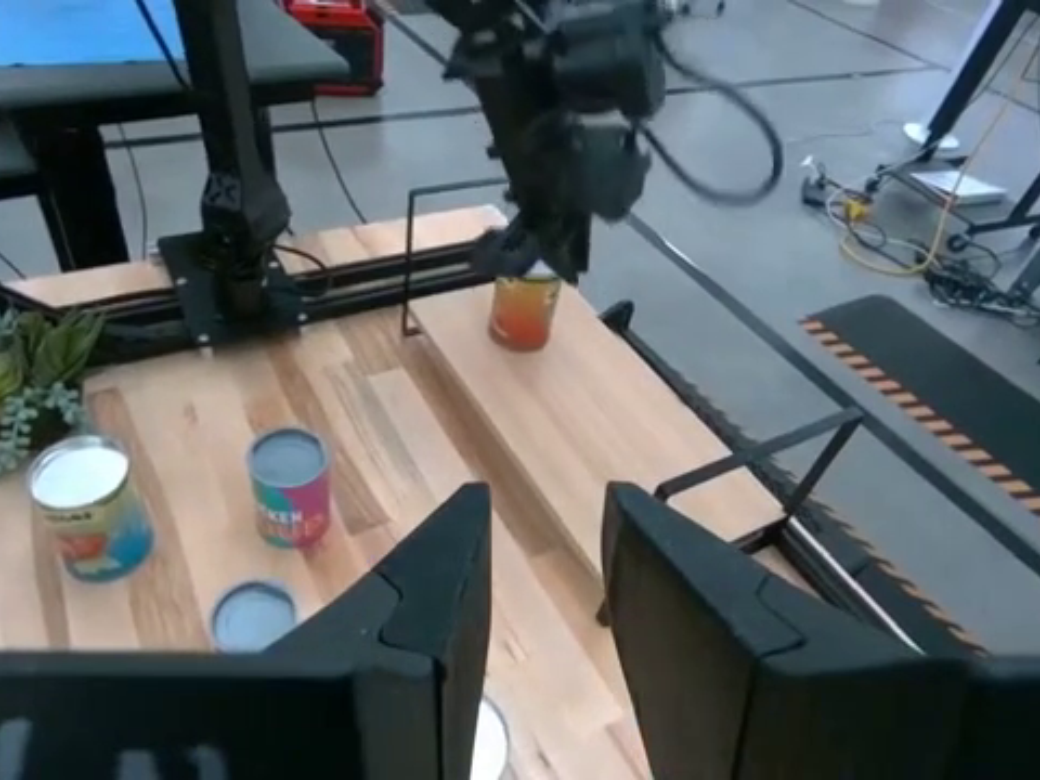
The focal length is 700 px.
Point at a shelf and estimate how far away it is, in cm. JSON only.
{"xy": [583, 434], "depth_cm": 68.0}
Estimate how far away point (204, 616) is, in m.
0.549
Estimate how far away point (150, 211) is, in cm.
238.4
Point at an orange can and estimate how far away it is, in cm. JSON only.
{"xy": [521, 310], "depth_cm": 73.0}
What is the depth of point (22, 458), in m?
0.627
